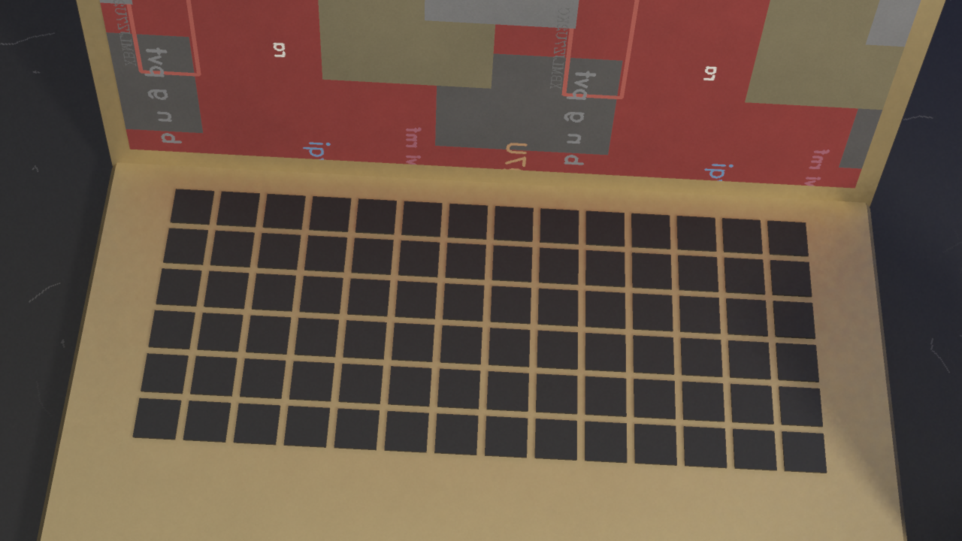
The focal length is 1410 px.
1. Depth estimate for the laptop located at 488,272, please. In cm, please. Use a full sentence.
The laptop located at 488,272 sits 57.2 centimeters from the camera.
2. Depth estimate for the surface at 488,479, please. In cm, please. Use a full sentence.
The surface at 488,479 sits 52.8 centimeters from the camera.
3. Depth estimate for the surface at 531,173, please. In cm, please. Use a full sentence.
The surface at 531,173 sits 58.8 centimeters from the camera.
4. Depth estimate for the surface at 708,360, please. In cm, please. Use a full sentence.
The surface at 708,360 sits 55.5 centimeters from the camera.
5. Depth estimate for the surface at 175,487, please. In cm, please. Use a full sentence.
The surface at 175,487 sits 52.2 centimeters from the camera.
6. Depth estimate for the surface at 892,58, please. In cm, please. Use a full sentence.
The surface at 892,58 sits 53.4 centimeters from the camera.
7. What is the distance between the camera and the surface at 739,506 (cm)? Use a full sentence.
From the viewpoint of this photo, the surface at 739,506 is 52.6 centimeters away.
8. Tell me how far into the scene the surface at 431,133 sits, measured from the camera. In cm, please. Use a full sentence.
In camera coordinates, the surface at 431,133 has a depth of 57.2 centimeters.
